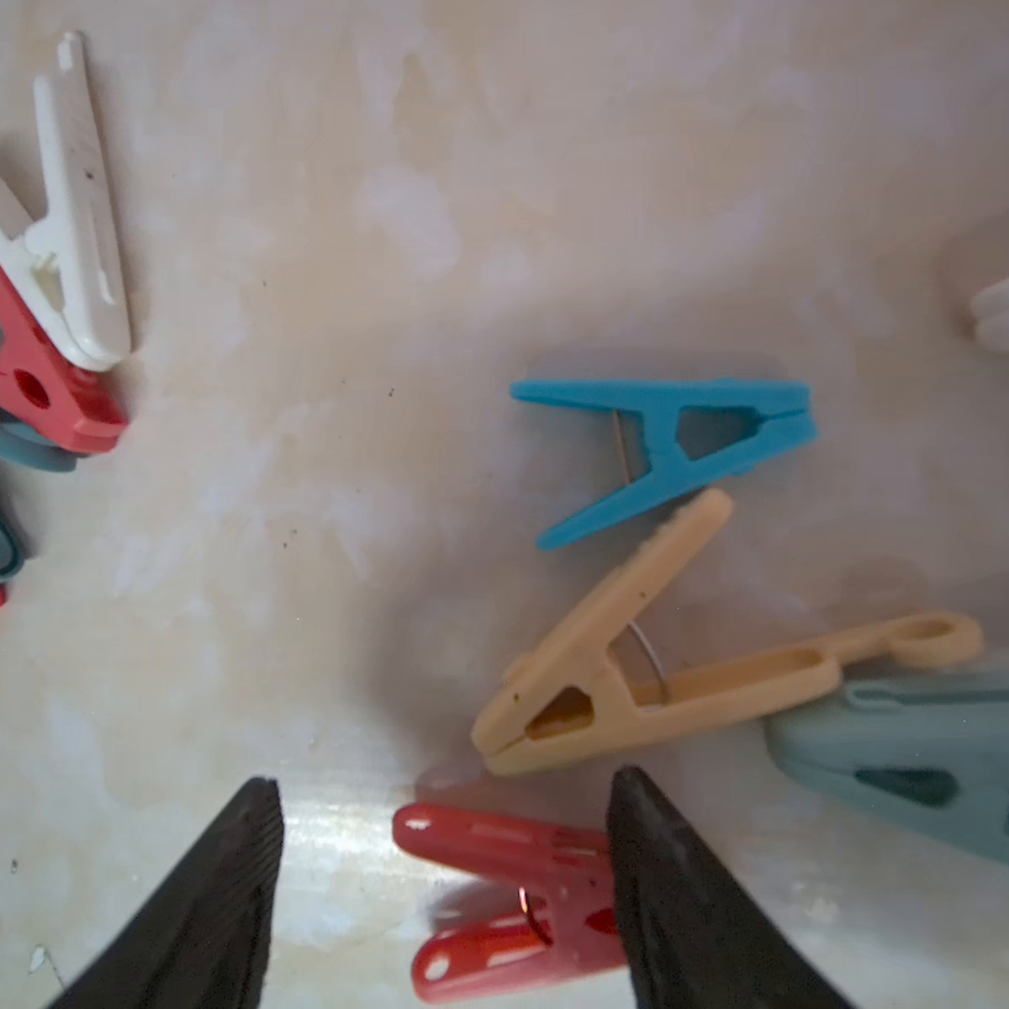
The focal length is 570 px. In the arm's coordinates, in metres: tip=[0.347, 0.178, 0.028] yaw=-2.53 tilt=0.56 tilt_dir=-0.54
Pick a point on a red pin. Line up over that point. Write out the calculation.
Red pin: pixel (575, 917)
Going straight down, the gripper lands at: (478, 765)
Error right in the picture ≈ 0.019 m
Error up in the picture ≈ -0.021 m
Picture right, in the arm's axes = (cos(yaw), sin(yaw)) = (cos(-2.53), sin(-2.53)) = (-0.819, -0.574)
Picture up, in the arm's axes = (-sin(yaw), cos(yaw)) = (0.574, -0.819)
Move = error right × picture right + error up × picture up = 0.019 × (-0.819, -0.574) + (-0.021) × (0.574, -0.819) = (-0.028, 0.006) m
Target = tip + move = (0.347, 0.178) + (-0.028, 0.006) = (0.319, 0.184) m
Distance to move = √((-0.028)² + 0.006²) = 0.029 m
Lined up before moving (within 0.02 m)? 0.029 ≥ 0.02, so no
